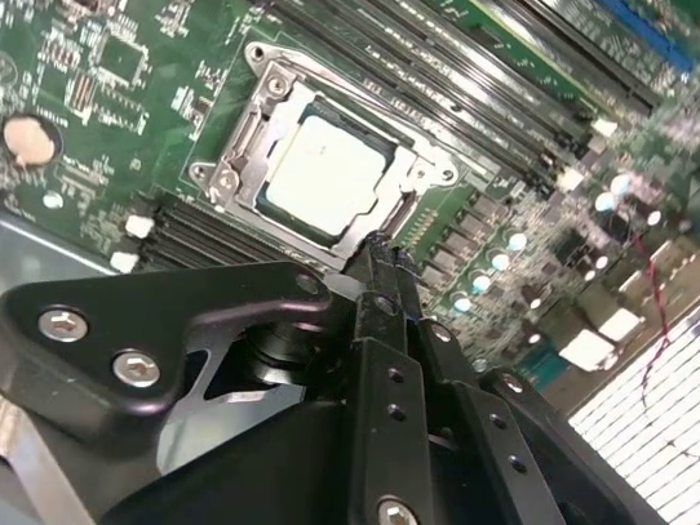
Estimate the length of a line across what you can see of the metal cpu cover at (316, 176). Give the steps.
True size ≈ 6.6 cm
Endpoints: (279, 239), (354, 114)
Apparent size = √((354 - 279)² + (239 - 114)²) = 146 px
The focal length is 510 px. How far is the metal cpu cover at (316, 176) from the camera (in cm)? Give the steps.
Distance from the camera = focal length · true size / apparent size = 510 · 6.6 / 146 = 23.1 cm
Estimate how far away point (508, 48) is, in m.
0.18
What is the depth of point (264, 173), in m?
0.22
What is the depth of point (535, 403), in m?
0.11
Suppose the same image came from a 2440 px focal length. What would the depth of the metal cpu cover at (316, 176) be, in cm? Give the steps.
Distance from the camera = focal length · true size / apparent size = 2440 · 6.6 / 146 = 110.3 cm
